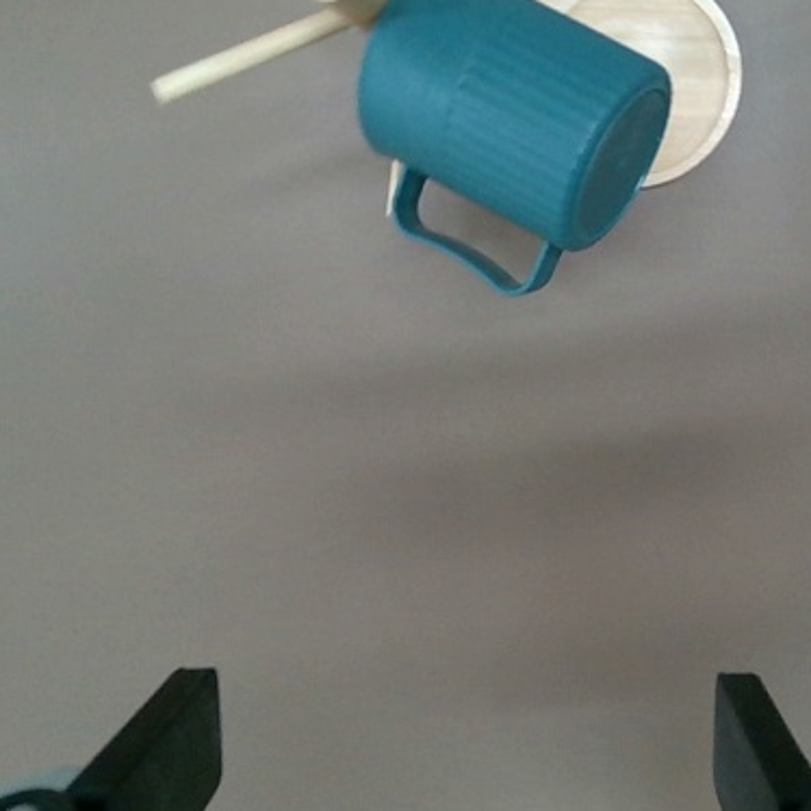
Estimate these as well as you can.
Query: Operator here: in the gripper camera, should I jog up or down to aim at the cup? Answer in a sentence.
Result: As shown by the wrist cam, the gripper reaches the cup in aim by moving up.
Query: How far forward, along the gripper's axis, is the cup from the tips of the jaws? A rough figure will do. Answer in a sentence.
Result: To be level with the cup, the gripper must still advance 16 cm.
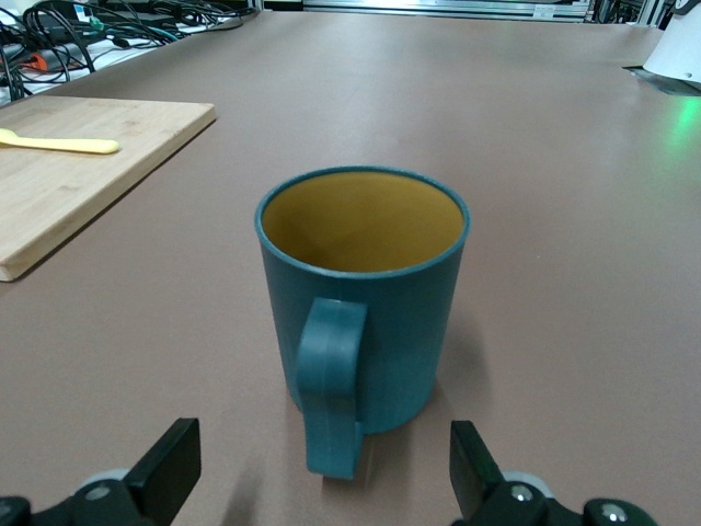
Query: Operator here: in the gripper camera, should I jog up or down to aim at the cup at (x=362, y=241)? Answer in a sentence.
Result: As shown by the wrist cam, the gripper reaches the cup in aim by moving up.
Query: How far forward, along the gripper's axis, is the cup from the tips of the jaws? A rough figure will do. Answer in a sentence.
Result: To be level with the cup, the gripper must still advance 5 cm.
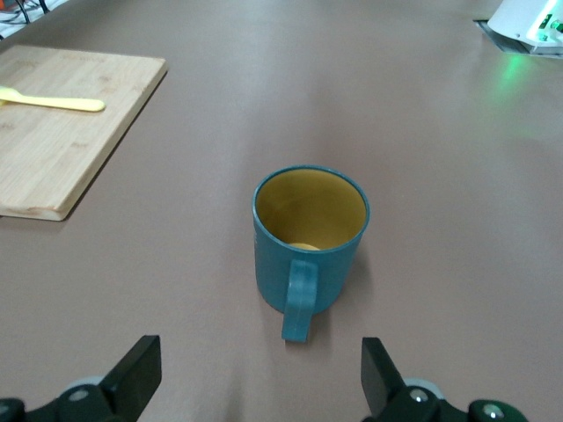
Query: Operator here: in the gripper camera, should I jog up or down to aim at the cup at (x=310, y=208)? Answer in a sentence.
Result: As shown by the wrist cam, the gripper reaches the cup in aim by moving up.
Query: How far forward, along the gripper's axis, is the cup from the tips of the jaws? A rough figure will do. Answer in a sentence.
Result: To be level with the cup, the gripper must still advance 13 cm.
